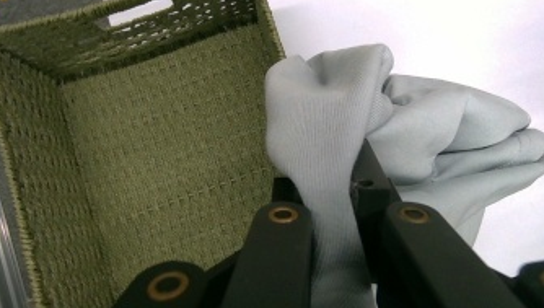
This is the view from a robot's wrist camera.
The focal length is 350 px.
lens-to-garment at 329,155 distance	3.5 inches.
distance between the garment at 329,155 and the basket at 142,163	14.5 inches.
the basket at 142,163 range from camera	16.5 inches.
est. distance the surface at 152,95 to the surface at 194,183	4.6 inches.
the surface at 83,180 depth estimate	16.4 inches.
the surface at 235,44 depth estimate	16.8 inches.
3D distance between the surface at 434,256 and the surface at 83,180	17.0 inches.
